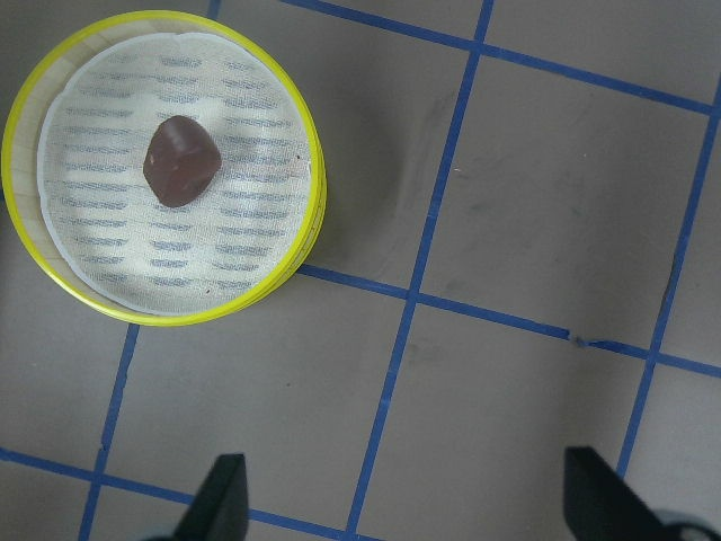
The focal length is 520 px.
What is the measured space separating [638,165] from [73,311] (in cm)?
54.0

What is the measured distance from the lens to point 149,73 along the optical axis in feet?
1.262

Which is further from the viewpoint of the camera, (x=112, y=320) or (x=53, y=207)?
(x=112, y=320)

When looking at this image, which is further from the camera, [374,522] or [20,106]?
[374,522]

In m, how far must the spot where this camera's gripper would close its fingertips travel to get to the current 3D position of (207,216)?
0.285

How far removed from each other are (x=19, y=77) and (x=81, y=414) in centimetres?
31.3

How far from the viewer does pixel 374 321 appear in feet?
1.593

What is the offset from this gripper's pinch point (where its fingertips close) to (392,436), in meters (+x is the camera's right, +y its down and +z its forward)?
(0.013, 0.100, 0.330)

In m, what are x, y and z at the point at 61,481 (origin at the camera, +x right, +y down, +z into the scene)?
(-0.286, 0.201, 0.483)

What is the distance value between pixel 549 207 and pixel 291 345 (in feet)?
0.893

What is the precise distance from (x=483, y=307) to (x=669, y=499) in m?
0.261

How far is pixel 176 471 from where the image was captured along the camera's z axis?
1.594ft

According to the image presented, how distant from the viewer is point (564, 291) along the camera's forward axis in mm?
487

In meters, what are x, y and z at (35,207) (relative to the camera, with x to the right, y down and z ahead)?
(-0.240, -0.043, 0.375)

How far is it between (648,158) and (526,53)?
5.89 inches

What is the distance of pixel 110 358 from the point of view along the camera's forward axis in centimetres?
48.1

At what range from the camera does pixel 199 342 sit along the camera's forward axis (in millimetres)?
482

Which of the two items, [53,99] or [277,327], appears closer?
[53,99]

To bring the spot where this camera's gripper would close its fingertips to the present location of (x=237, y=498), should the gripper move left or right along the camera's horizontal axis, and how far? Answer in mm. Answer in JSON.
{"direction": "left", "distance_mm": 44}

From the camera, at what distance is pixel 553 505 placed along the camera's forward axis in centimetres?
49.6

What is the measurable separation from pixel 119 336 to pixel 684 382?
1.738ft

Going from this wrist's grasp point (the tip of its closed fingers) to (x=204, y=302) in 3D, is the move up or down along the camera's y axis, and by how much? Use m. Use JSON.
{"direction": "up", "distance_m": 0.033}

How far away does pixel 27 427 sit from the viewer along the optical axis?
18.92 inches

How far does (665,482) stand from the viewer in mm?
496

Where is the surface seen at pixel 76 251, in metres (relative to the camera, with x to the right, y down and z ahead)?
(-0.217, -0.011, 0.387)
